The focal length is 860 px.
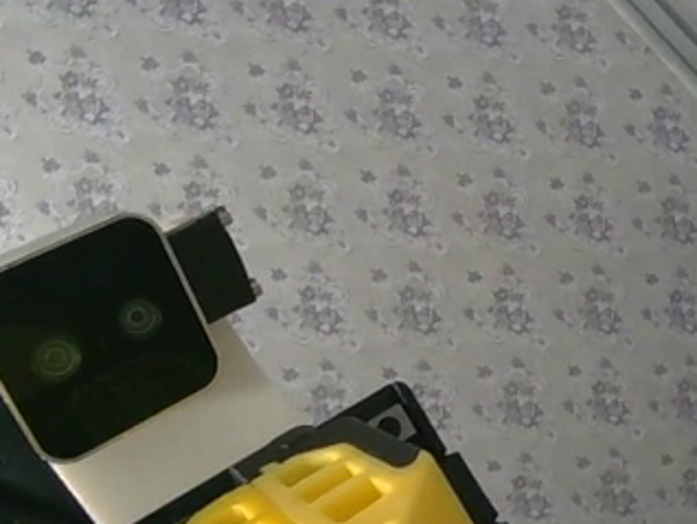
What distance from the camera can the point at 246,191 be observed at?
75.5cm

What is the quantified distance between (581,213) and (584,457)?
0.229 metres

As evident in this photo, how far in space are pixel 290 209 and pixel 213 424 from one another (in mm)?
571

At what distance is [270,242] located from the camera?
75.6 cm

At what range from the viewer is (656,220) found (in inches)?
31.31

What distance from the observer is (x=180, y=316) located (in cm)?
19.0

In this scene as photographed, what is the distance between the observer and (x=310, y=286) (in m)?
0.757

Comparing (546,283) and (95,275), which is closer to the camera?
(95,275)

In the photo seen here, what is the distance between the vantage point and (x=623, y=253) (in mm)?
790

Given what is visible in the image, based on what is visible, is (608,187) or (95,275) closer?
(95,275)

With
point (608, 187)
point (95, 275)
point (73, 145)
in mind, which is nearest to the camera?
point (95, 275)

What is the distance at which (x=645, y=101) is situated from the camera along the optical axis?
798mm

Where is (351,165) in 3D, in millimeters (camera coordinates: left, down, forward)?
(-4, -84, 767)

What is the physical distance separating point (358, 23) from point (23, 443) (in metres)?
0.592

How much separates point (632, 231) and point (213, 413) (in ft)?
2.201

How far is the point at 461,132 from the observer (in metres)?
0.779

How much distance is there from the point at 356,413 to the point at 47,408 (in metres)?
0.072

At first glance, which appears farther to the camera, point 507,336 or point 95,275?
point 507,336

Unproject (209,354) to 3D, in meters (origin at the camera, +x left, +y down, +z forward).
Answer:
(0.030, 0.021, 0.193)

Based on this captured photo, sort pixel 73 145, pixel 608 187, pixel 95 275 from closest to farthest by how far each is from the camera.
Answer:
pixel 95 275 < pixel 73 145 < pixel 608 187

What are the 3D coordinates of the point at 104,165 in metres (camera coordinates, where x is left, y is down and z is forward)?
(0.200, -0.078, 0.743)

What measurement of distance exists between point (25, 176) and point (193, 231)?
0.585m

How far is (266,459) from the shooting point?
7.04 inches
